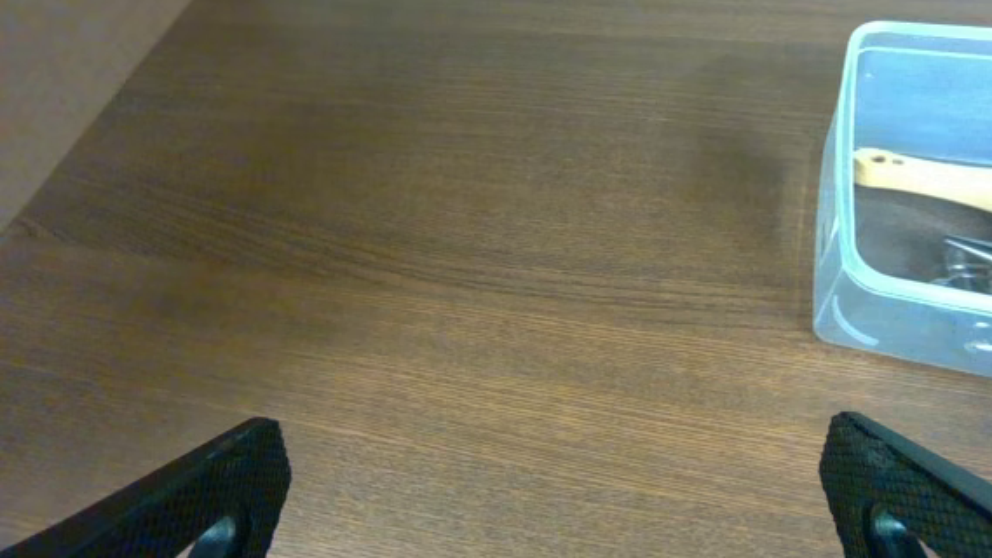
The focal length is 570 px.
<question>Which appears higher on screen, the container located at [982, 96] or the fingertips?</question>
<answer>The container located at [982, 96]</answer>
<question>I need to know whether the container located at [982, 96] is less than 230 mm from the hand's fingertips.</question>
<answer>No</answer>
